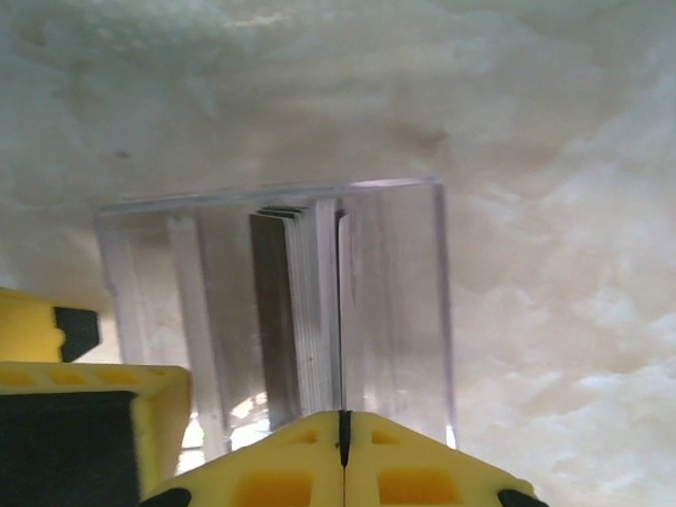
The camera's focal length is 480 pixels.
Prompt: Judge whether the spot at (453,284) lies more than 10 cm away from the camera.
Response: yes

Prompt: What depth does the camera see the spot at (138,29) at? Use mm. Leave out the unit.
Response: 177

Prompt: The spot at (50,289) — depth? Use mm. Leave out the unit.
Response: 193

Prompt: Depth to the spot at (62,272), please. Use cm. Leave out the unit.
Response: 19.2

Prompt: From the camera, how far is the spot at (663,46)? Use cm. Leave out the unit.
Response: 16.9

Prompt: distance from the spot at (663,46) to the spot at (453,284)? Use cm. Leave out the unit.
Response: 11.4

